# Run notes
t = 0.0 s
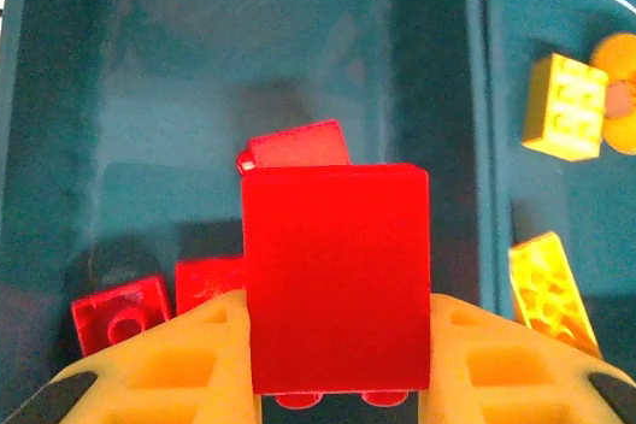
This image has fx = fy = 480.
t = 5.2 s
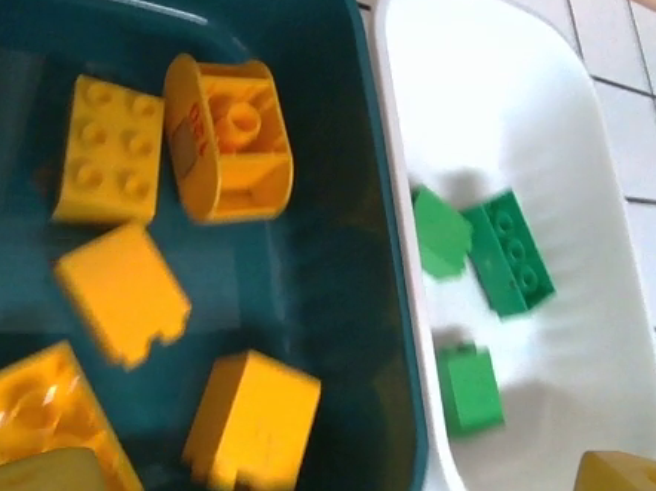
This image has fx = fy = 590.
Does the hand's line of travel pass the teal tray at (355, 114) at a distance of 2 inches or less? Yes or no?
Yes.
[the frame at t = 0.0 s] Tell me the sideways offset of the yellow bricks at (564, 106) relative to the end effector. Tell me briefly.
Estimate: 4.7 inches right.
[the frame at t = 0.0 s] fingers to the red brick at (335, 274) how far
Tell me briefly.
1.1 inches.
